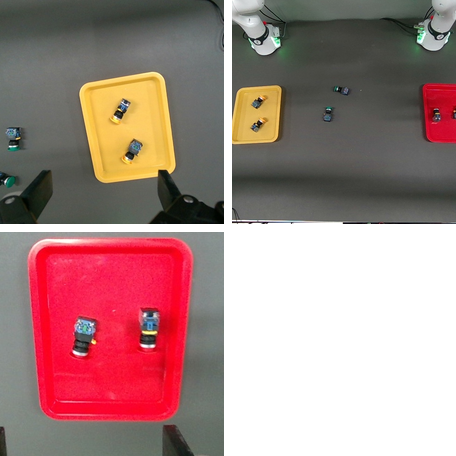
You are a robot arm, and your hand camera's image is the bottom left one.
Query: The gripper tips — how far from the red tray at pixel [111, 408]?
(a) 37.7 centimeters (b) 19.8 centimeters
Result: (a)
